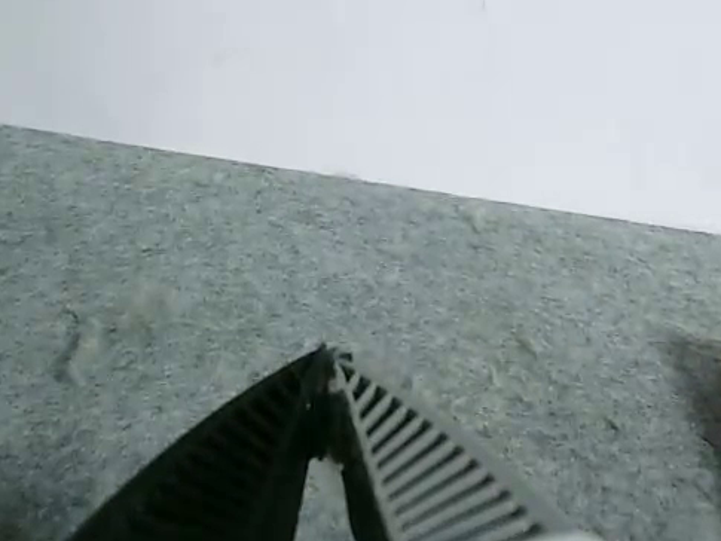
What's the distance from my viewpoint to the surface at [463, 238]? Round it. Use a full sentence. The camera depth at the surface at [463, 238] is 43 centimeters.
If I'm looking through this camera, how far away is the surface at [366, 28]? Round it. Use a full sentence. In this image, the depth of the surface at [366, 28] is roughly 42 centimeters.
Straight-line distance, the surface at [366, 28] to the surface at [473, 491]? Round it. Use a full sentence. The estimated distance from the surface at [473, 491] to the surface at [366, 28] is 38 centimeters.
Of the two, the surface at [473, 491] and the surface at [700, 352], which is closest to the camera? Use a full sentence. Looking at the surface at [473, 491] and the surface at [700, 352], what sits nearer the lens is the surface at [473, 491].
Depth to the surface at [122, 370], please. Round it. Use a full sentence. The surface at [122, 370] lies at roughly 29 centimeters from the camera.
